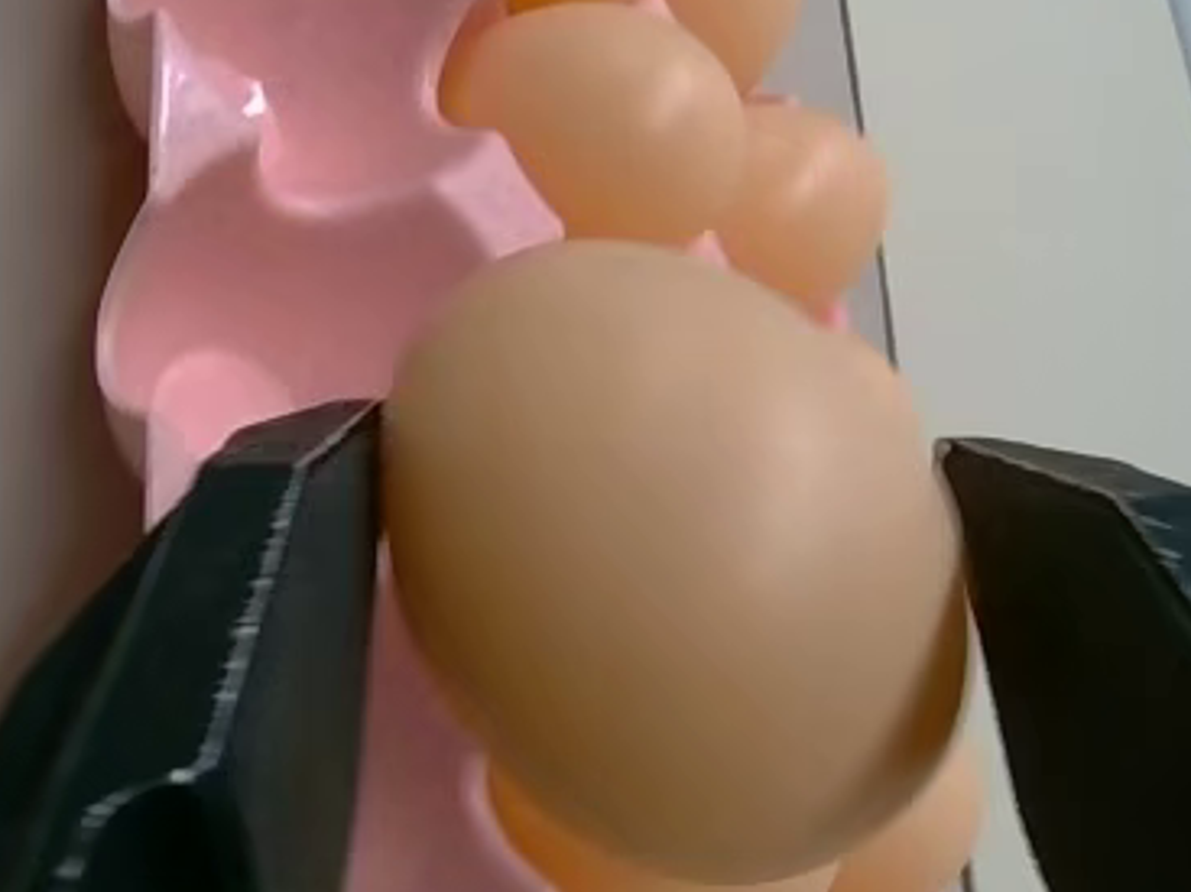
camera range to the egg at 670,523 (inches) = 3.3
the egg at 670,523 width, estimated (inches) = 1.5
